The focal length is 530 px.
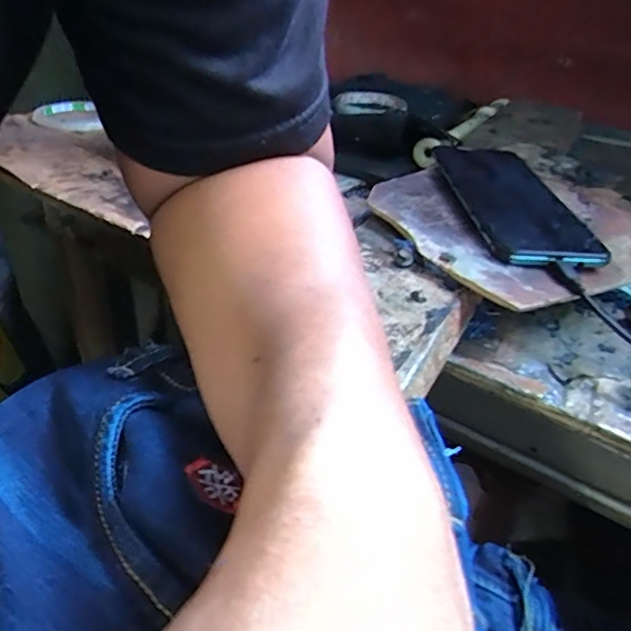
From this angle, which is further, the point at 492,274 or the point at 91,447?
the point at 492,274

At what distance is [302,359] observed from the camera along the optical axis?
0.138 meters

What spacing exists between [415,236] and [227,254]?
6.52 inches

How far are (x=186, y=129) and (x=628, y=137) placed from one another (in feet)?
2.149

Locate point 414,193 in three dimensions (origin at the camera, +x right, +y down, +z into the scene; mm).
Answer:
(73, -91, 391)

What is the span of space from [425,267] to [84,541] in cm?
23.1

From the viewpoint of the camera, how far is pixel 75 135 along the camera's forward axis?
570 mm

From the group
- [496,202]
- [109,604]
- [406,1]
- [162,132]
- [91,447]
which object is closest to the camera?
[109,604]

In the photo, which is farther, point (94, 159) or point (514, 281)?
point (94, 159)

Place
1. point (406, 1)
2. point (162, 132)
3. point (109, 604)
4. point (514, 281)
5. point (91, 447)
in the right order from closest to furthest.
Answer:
point (109, 604), point (91, 447), point (162, 132), point (514, 281), point (406, 1)

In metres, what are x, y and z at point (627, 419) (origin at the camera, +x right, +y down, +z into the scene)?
(0.158, 0.053, 0.268)

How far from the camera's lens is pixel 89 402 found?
0.199m

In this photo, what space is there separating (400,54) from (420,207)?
641mm

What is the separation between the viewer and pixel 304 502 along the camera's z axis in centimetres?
10.2

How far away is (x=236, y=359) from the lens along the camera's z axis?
168 mm

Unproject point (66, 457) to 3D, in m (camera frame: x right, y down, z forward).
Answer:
(-0.089, 0.051, 0.189)

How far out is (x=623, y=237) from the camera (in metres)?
0.376

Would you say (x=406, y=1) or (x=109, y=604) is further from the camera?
(x=406, y=1)

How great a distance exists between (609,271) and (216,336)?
0.268m

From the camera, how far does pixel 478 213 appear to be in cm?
35.0

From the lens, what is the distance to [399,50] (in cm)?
89.5

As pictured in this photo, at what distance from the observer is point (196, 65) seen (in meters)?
0.198

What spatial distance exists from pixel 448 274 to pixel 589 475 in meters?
0.146
